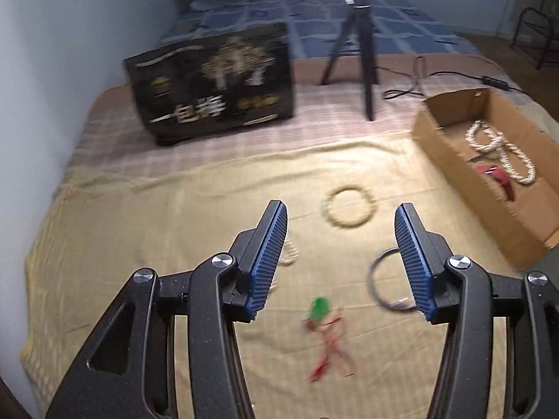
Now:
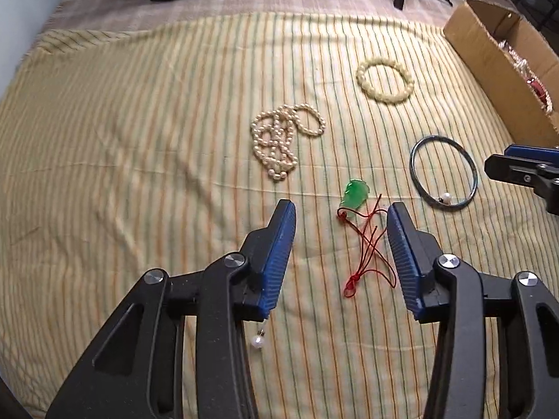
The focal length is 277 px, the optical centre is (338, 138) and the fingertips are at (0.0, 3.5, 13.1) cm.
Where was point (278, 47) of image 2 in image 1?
[258, 190]
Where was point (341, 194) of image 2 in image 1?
[309, 308]
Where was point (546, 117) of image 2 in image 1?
[505, 208]
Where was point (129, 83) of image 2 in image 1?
[147, 226]
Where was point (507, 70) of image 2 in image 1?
[464, 168]
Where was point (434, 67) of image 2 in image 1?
[398, 178]
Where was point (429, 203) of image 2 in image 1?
[388, 308]
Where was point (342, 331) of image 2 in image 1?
[313, 404]
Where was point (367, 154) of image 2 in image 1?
[331, 274]
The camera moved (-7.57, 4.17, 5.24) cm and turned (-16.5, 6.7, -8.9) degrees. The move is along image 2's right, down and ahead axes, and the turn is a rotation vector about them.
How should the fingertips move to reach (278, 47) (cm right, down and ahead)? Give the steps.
Match in image 1: (258, 190)
Lens distortion: small
Corrected for the turn = (258, 190) rotated by (16.5, -6.7, 8.9) degrees = (221, 94)
Disparity in x = 221 − 278 = -57 px
Pixels from centre = 221 − 338 = -117 px
Depth = (focal length × move right − pixels from centre × move ahead) ÷ disparity = (277 × (-7.57) − (-117) × 5.24) ÷ (-57) = (-2096.89 − (-613.08)) ÷ (-57) = -1483.81 ÷ (-57) = 26.0 cm
Right of the camera ≈ -6.0 cm
Down from the camera ≈ -9.1 cm
Offset = (right, down, depth) − fingertips = (-6.0, -9.1, 26.0) − (0.0, 3.5, 13.1) = (-6.0, -12.6, 12.9) cm
Between the fingers? no
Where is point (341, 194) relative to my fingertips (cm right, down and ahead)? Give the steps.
Match in image 1: (309, 308)
Lens distortion: too large to triangulate
Depth by eye ≈ 19.8 cm
Right of the camera = (x − centre x) × depth ÷ focal length = (341 − 338) × 19.8 ÷ 277 = 0.2 cm
Down from the camera = (y − centre y) × depth ÷ focal length = (194 − 138) × 19.8 ÷ 277 = 4.0 cm
Offset = (right, down, depth) − fingertips = (0.2, 4.0, 19.8) − (0.0, 3.5, 13.1) = (0.2, 0.5, 6.7) cm
Between the fingers? no
